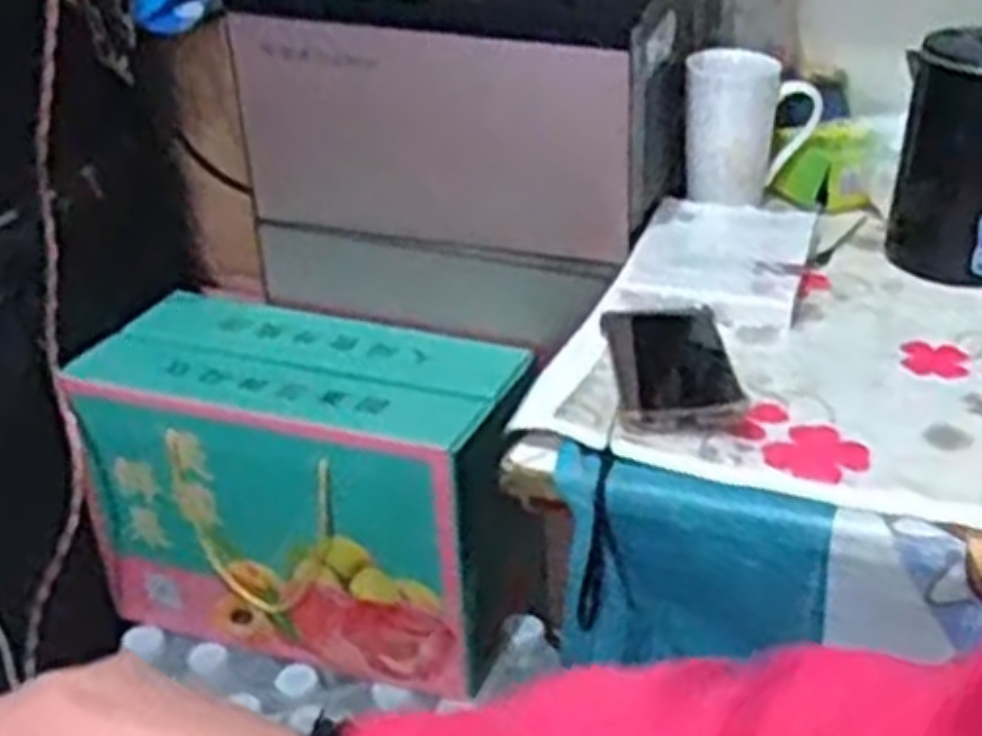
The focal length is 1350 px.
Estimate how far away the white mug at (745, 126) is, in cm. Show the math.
Endpoints: (750, 50), (750, 206)
Physical size: about 13.3 cm
Size in the image = 206 - 50 = 156 px
Depth = focal length * physical size / size in the image = 1350 * 13.3 / 156 = 115.1 cm
